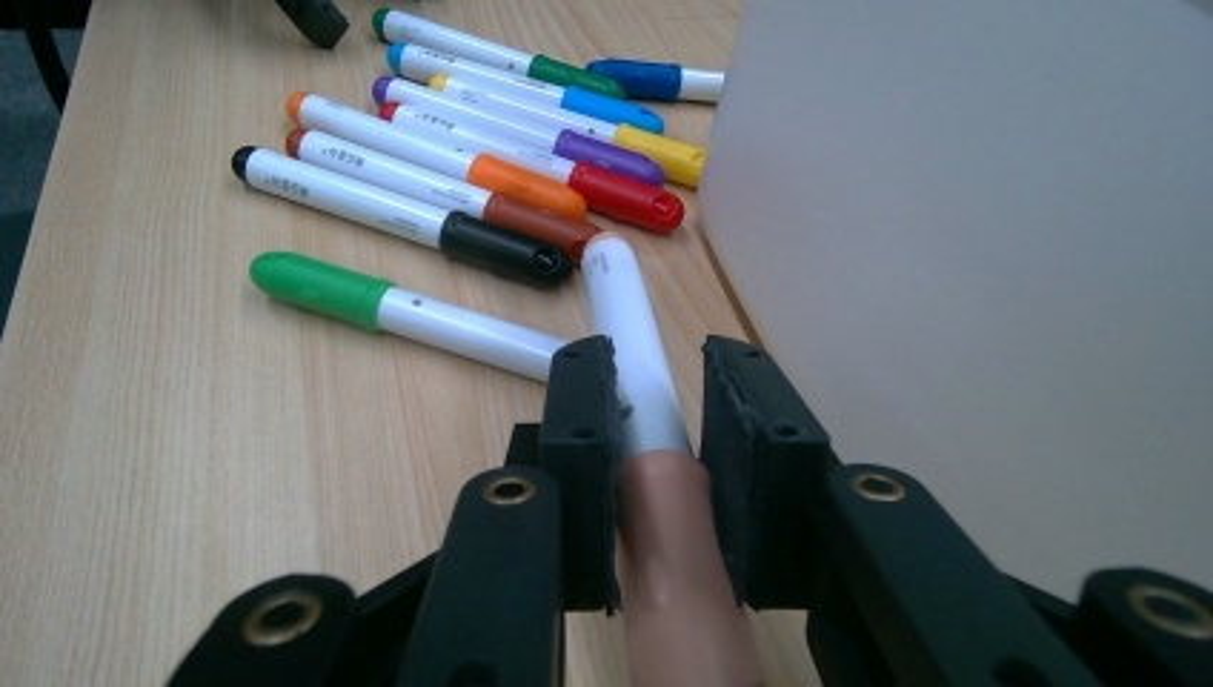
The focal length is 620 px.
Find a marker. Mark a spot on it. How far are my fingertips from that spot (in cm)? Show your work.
Where the fingertips would meet: pixel (654, 380), depth ≈ 11.2 cm
Marker: pixel (479, 244), depth ≈ 21.8 cm
Forward = object depth - fingertip depth = 21.8 - 11.2 = 10.6 cm
Right of the fingertips ≈ -5.3 cm
Down from the fingertips ≈ -4.1 cm
Straight-line distance = √(forward² + right² + down²) = √(10.6² + (-5.3)² + (-4.1)²) = 12.5 cm
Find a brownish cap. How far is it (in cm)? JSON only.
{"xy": [693, 648], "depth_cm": 7.0}
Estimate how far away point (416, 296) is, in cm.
20.0
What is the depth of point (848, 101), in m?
0.15
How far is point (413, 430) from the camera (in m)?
0.19
